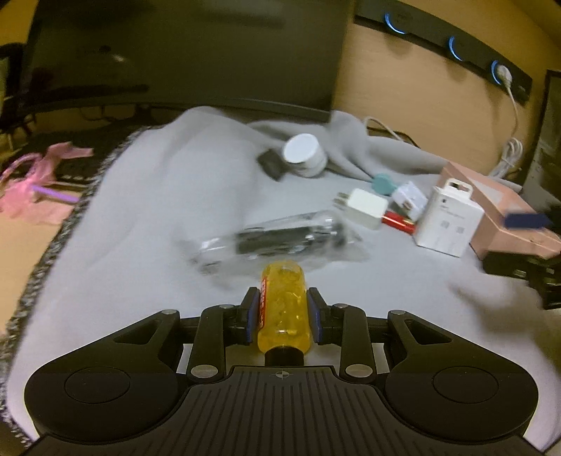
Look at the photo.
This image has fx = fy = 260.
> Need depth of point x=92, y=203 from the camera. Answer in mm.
About 204 mm.
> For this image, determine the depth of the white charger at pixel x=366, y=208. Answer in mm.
I'd estimate 278 mm.
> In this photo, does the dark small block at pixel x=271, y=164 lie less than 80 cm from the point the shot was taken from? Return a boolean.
True
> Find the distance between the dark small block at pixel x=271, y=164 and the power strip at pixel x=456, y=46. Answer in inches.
About 19.4 in.
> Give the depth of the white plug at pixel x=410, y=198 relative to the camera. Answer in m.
About 0.309 m.
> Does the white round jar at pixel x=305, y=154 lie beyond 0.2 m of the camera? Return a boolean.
True
